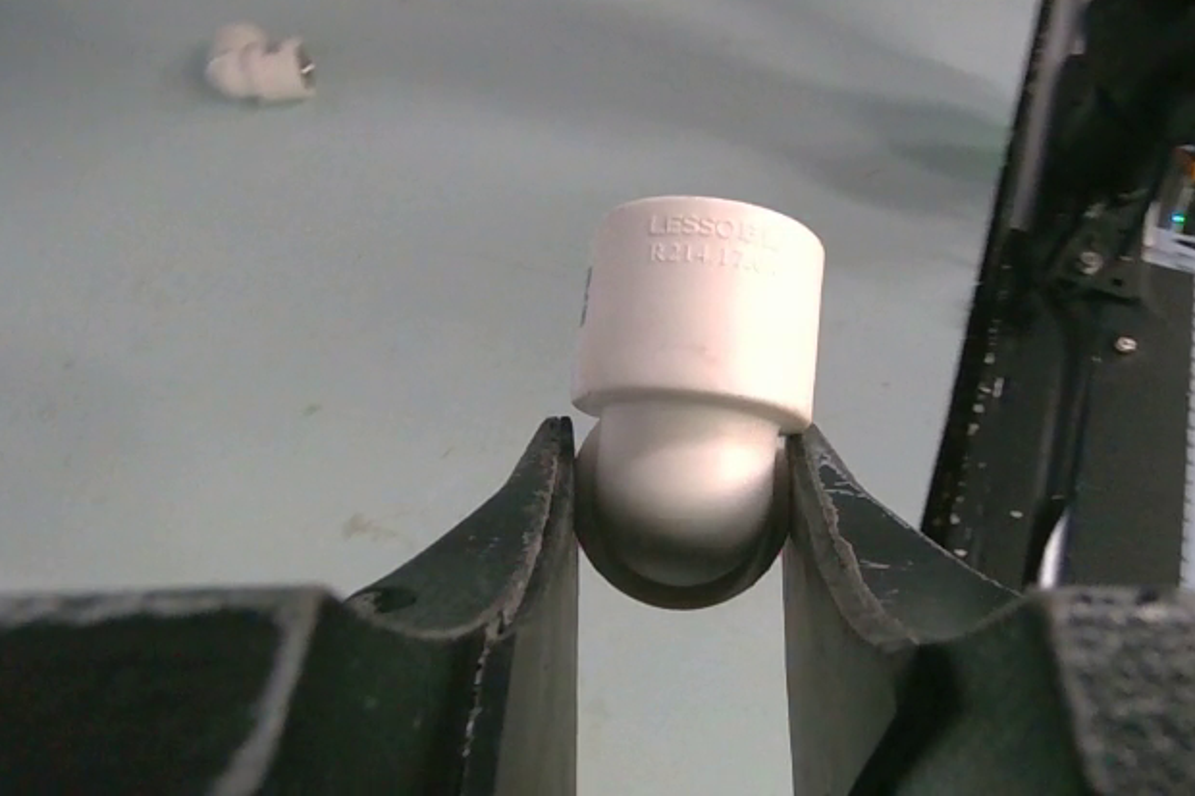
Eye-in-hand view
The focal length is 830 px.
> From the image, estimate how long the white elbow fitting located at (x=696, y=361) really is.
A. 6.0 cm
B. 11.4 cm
A
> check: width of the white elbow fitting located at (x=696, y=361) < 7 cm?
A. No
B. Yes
B
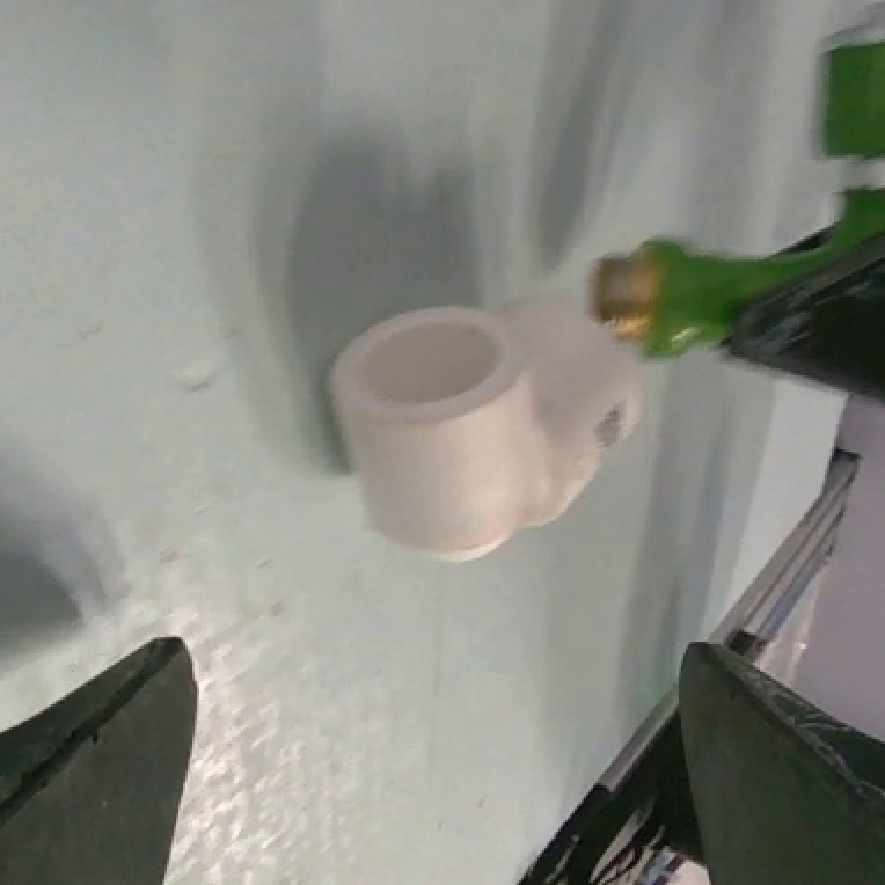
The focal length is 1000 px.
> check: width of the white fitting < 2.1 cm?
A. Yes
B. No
B
